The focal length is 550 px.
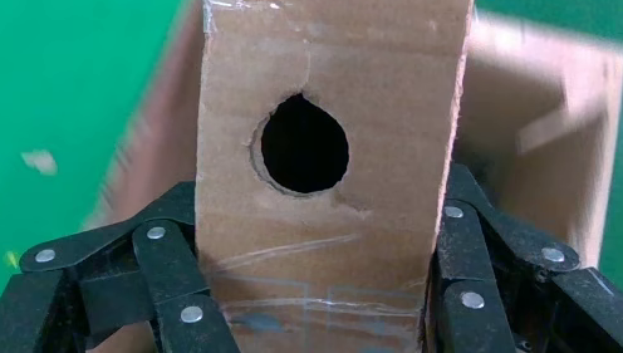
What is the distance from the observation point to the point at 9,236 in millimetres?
524

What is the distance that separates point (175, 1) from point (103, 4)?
0.243 ft

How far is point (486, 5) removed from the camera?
21.01 inches

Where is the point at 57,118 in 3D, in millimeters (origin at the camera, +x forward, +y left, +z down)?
(534, 251, -57)

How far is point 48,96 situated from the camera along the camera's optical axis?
0.536 m

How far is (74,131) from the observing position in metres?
0.532

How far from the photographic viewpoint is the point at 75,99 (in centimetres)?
53.5

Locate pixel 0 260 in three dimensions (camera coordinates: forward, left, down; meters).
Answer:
(0.522, 0.295, 0.079)

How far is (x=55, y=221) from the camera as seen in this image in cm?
52.4

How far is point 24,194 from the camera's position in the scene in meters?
0.527

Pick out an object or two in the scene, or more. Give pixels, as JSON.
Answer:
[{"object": "box", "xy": [337, 20]}]

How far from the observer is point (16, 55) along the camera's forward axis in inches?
21.30
